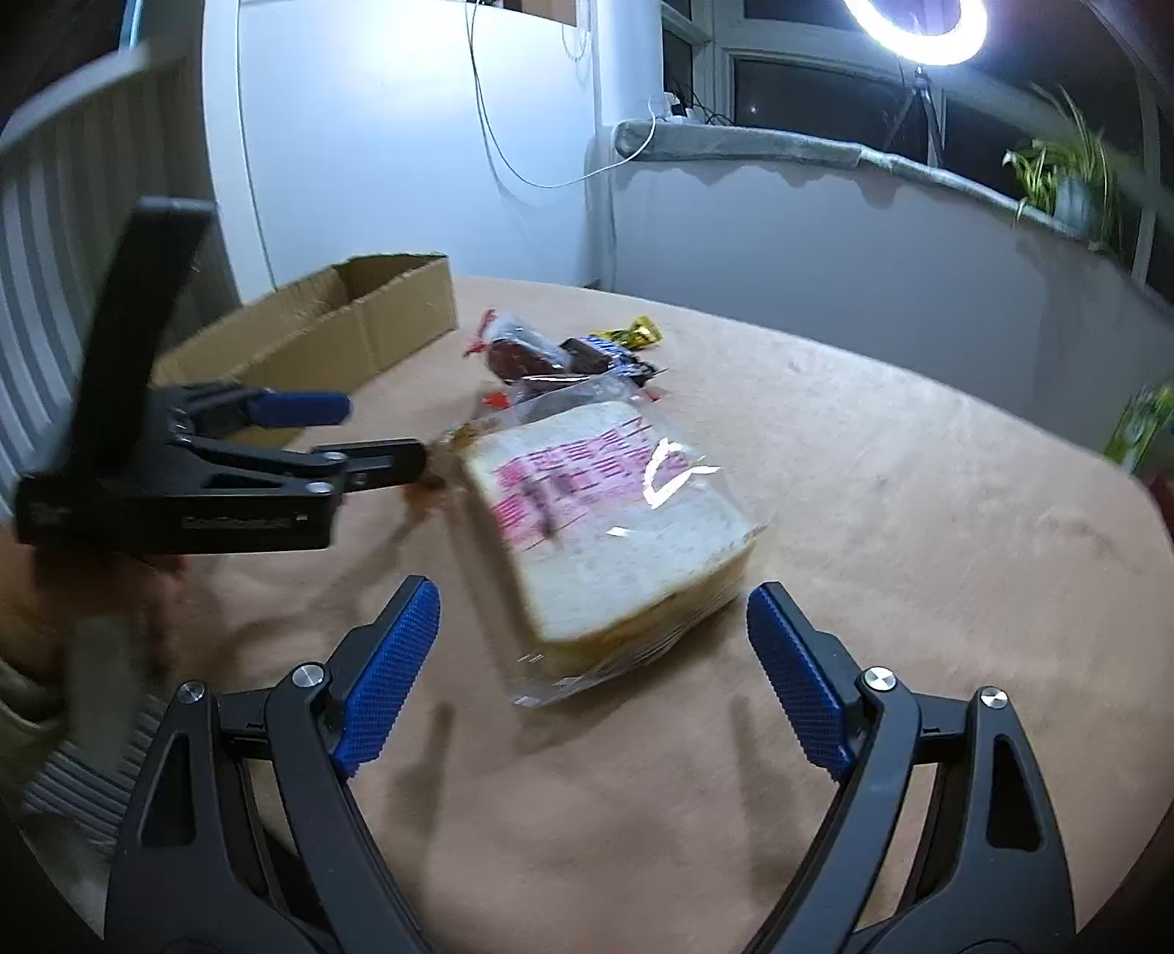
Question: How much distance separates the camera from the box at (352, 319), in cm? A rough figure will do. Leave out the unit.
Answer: 26

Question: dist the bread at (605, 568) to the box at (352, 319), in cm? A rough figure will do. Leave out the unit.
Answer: 24

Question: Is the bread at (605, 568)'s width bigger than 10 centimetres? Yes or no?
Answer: no

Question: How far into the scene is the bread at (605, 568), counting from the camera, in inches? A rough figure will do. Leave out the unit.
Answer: 5

